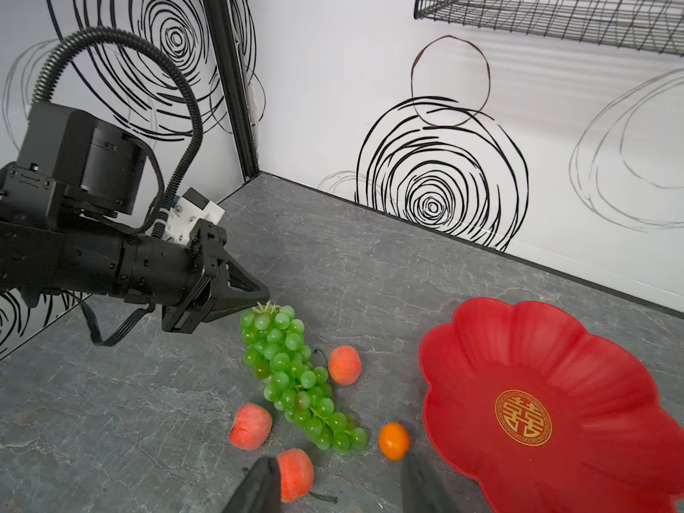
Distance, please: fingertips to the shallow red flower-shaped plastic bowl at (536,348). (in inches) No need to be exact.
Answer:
16
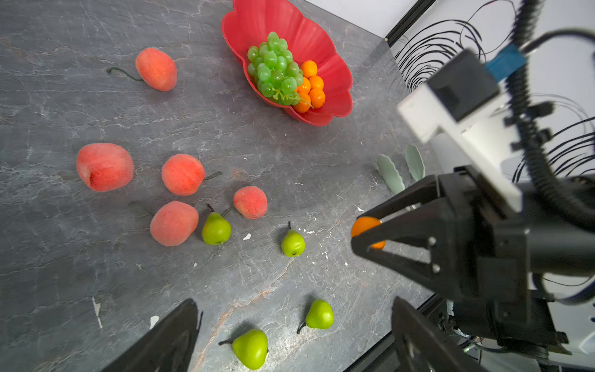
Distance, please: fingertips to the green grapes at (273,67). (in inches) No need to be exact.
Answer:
12
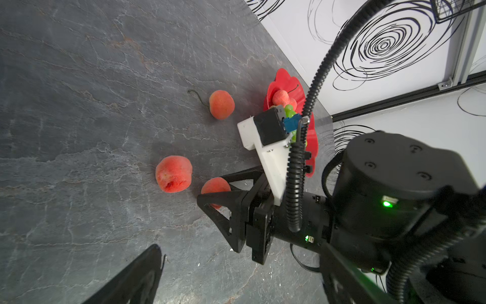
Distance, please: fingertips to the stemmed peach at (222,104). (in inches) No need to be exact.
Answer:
8
